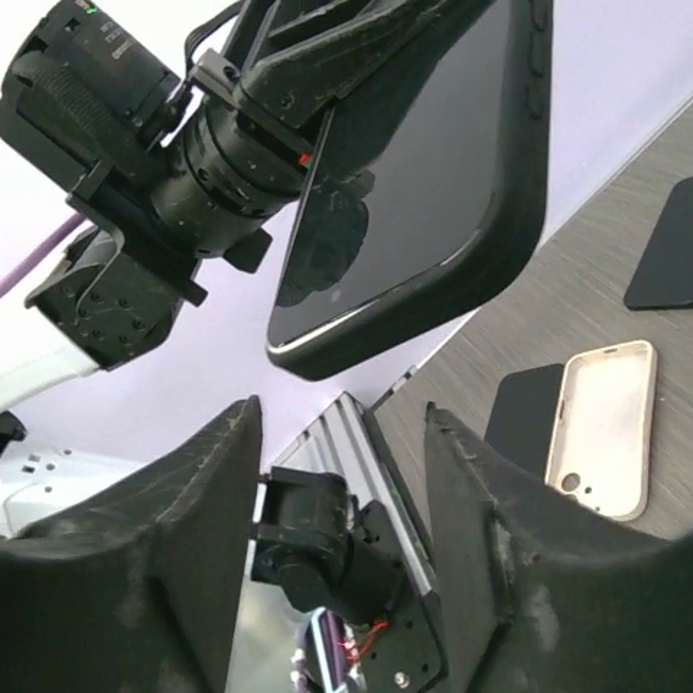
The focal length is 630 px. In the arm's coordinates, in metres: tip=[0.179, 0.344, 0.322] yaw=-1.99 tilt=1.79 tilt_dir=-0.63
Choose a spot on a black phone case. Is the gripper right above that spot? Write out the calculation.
Black phone case: at (526, 400)
Going straight down, the gripper lands at: (340, 419)
Error right in the picture ≈ -0.049 m, ignoring height (the point only appears right of the landing spot because of the viewpoint)
Error up in the picture ≈ 0.324 m
Picture right, in the arm's axes = (cos(yaw), sin(yaw)) = (cos(-1.99), sin(-1.99)) = (-0.407, -0.913)
Picture up, in the arm's axes = (-sin(yaw), cos(yaw)) = (0.913, -0.407)
Move = error right * picture right + error up * picture up = -0.049 * (-0.407, -0.913) + 0.324 * (0.913, -0.407) = (0.316, -0.087) m
Goal = tip + move = (0.179, 0.344) + (0.316, -0.087) = (0.495, 0.257) m
Length of the move = sqrt(0.316^2 + (-0.087)^2) = 0.328 m
Lined up (within 0.02 m)? 0.328 >= 0.02, so no
